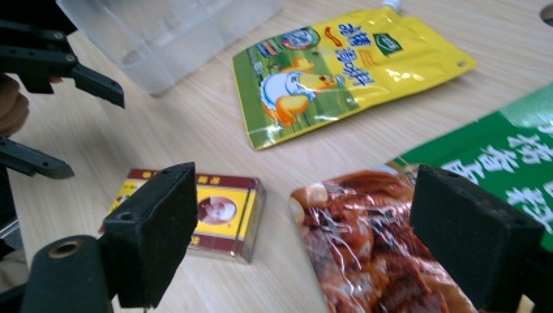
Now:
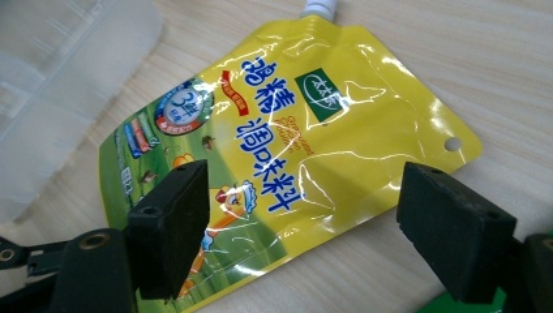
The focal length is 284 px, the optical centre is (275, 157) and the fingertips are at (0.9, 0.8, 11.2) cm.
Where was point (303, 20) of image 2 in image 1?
[380, 9]
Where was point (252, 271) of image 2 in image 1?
[335, 117]
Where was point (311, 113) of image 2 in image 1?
[379, 51]
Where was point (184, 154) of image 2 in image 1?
[301, 57]
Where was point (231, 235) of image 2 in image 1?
[328, 94]
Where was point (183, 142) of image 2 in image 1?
[300, 53]
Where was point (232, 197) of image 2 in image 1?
[329, 79]
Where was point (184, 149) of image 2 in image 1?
[301, 55]
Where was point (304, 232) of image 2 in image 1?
[372, 98]
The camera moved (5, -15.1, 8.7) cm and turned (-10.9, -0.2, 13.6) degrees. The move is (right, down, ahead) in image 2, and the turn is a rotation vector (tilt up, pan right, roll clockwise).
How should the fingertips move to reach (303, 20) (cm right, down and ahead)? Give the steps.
Same point in image 1: (380, 9)
Lens distortion: small
Without the rotation = (380, 9) rotated by (10.9, 0.2, -13.6) degrees = (346, -93)
Parallax in y = -93 − 20 = -113 px
Pixels from centre = -93 − 157 = -250 px
Depth = (focal length × move down − pixels from centre × move ahead) / parallax = (284 × (-15.1) − (-250) × 8.7) / (-113) = (-4288.4 − (-2175)) / (-113) = -2113.4 / (-113) = 18.7 cm
Right of the camera = (x − centre x) × depth / focal length = (303 − 275) × 18.7 / 284 = 1.8 cm
Down from the camera = (y − centre y) × depth / focal length = (20 − 157) × 18.7 / 284 = -9.0 cm
From the fingertips = (right, down, depth) − fingertips = (1.8, -9.0, 18.7) − (0.9, 0.8, 11.2) = (0.9, -9.8, 7.5) cm
Is that point where the fingertips would close? no
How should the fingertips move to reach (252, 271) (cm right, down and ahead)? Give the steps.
Same point in image 1: (335, 117)
Lens distortion: small
Without the rotation = (335, 117) rotated by (10.9, 0.2, -13.6) degrees = (321, 46)
Parallax in y = 46 − 271 = -225 px
Pixels from centre = 46 − 157 = -111 px
Depth = (focal length × move down − pixels from centre × move ahead) / parallax = (284 × (-15.1) − (-111) × 8.7) / (-225) = (-4288.4 − (-965.7)) / (-225) = -3322.7 / (-225) = 14.8 cm
Right of the camera = (x − centre x) × depth / focal length = (252 − 275) × 14.8 / 284 = -1.2 cm
Down from the camera = (y − centre y) × depth / focal length = (271 − 157) × 14.8 / 284 = 5.9 cm
From the fingertips = (right, down, depth) − fingertips = (-1.2, 5.9, 14.8) − (0.9, 0.8, 11.2) = (-2.1, 5.1, 3.6) cm
Is that point where the fingertips would close? no
